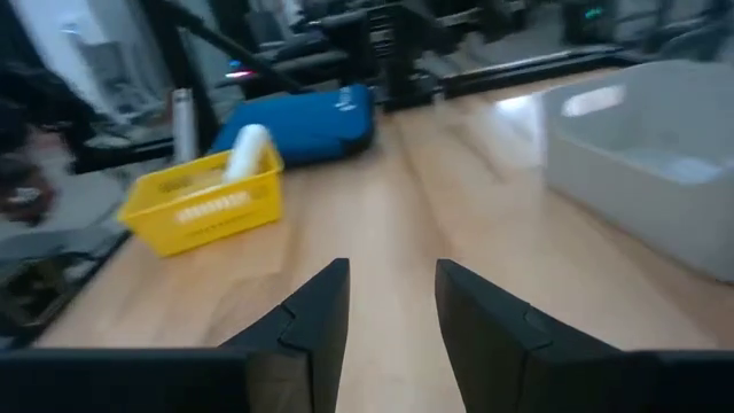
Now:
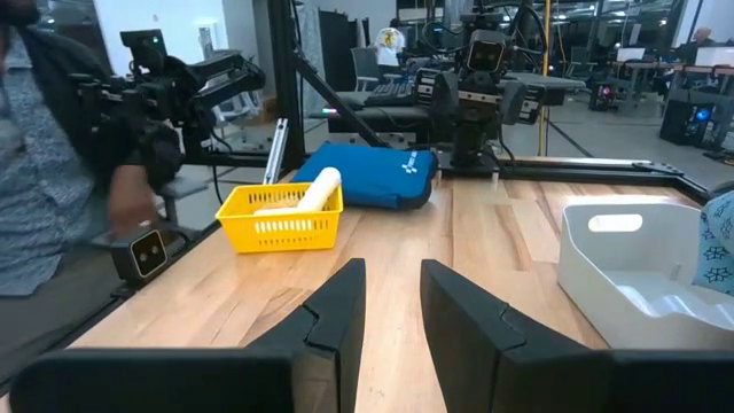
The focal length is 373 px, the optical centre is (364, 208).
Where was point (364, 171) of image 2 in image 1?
[294, 122]
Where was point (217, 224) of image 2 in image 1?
[129, 232]
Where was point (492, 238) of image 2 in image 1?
[459, 158]
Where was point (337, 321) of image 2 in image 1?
on the gripper
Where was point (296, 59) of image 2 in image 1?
[174, 9]
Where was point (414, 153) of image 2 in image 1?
[345, 88]
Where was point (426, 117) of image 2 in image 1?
[346, 58]
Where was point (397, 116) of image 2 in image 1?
[314, 63]
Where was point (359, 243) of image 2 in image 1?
[313, 205]
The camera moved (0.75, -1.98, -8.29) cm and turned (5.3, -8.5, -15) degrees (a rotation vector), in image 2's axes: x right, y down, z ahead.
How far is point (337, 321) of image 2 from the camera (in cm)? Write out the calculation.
Same point in image 1: it moves with the camera, so can't triangulate
Depth: about 6.7 cm
